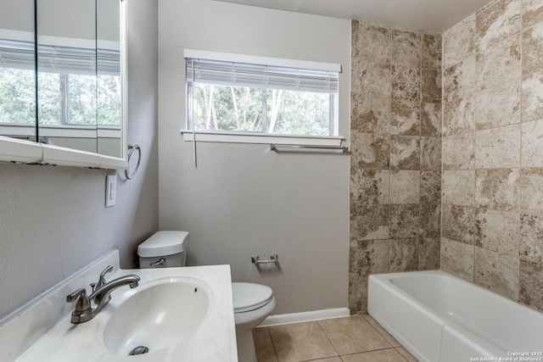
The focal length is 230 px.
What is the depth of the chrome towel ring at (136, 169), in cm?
127.0
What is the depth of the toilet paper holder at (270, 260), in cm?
180.5
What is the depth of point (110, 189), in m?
1.035
